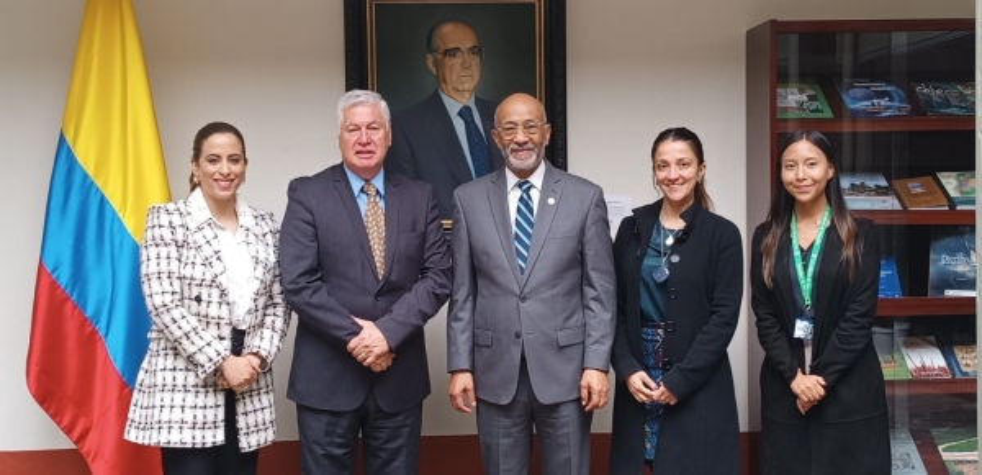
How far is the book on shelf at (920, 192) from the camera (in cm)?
377.5
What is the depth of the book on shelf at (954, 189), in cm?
376.0
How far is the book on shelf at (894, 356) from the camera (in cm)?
377.1
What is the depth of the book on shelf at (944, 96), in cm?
376.4
